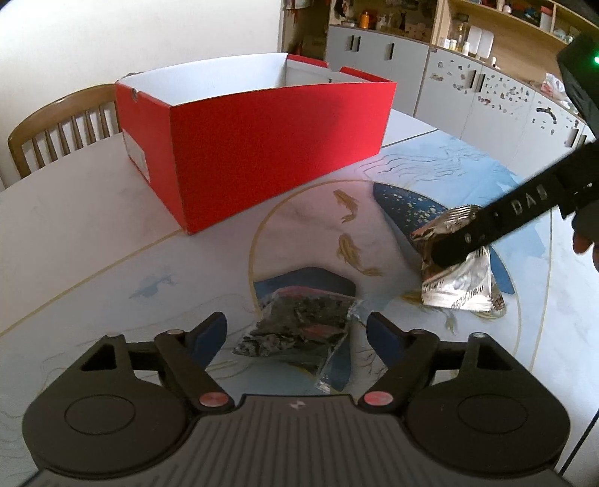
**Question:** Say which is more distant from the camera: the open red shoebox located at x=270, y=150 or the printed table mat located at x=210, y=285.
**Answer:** The open red shoebox

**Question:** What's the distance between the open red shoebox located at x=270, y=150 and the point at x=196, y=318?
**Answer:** 145 millimeters

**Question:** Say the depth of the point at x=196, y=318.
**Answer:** 171 millimeters

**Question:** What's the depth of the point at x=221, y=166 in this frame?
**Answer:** 200 millimeters

